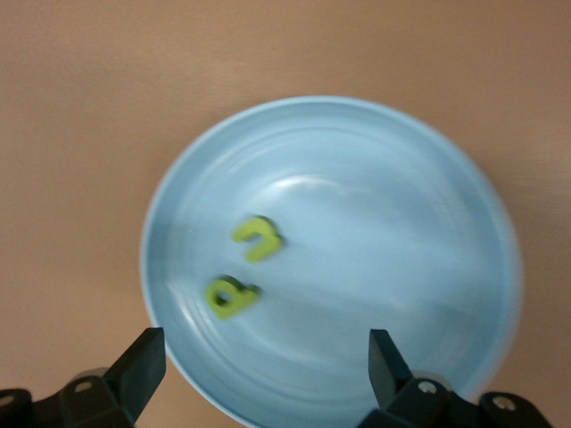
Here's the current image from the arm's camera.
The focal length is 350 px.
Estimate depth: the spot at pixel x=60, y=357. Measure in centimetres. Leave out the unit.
26
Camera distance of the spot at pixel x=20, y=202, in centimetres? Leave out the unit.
24
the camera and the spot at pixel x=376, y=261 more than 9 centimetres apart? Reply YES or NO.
YES
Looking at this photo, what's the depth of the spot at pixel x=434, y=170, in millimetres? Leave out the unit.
172
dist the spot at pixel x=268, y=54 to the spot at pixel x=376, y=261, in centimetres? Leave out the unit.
13
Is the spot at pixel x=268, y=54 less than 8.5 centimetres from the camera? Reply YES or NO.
NO
